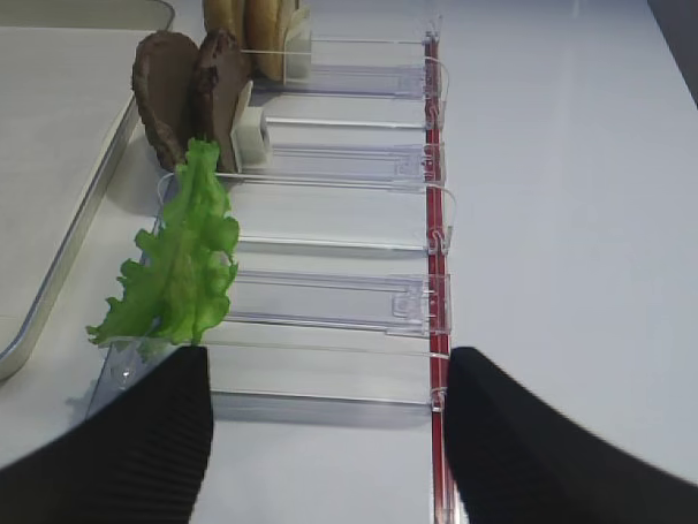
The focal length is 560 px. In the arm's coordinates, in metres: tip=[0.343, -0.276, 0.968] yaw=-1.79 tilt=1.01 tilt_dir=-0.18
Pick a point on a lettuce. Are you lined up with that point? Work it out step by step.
Lettuce: at (181, 266)
Where the gripper would land if lowered straight down: (352, 523)
Error right in the image: about -0.070 m
Error up in the image: about 0.089 m
Image right, in the arm's axes = (cos(yaw), sin(yaw)) = (cos(-1.79), sin(-1.79)) = (-0.217, -0.976)
Image up, in the arm's axes = (-sin(yaw), cos(yaw)) = (0.976, -0.217)
Move = error right * image right + error up * image up = -0.070 * (-0.217, -0.976) + 0.089 * (0.976, -0.217) = (0.102, 0.049) m
Target = tip + move = (0.343, -0.276) + (0.102, 0.049) = (0.445, -0.227) m
Distance to move = sqrt(0.102^2 + 0.049^2) = 0.113 m
Lined up (within 0.02 m)? 0.113 >= 0.02, so no
